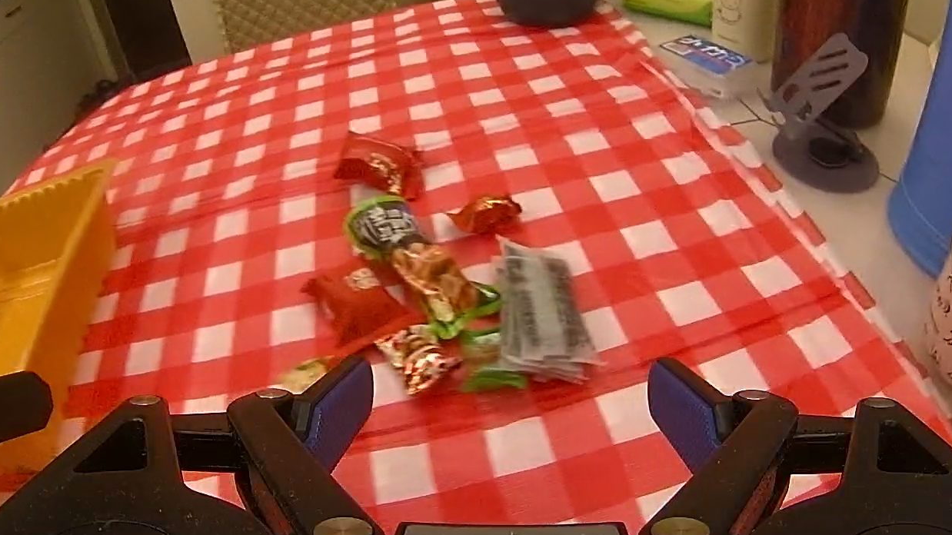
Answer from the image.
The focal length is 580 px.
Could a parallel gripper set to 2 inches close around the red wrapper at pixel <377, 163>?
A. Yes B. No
A.
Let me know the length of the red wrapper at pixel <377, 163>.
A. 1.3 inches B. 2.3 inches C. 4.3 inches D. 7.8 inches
B.
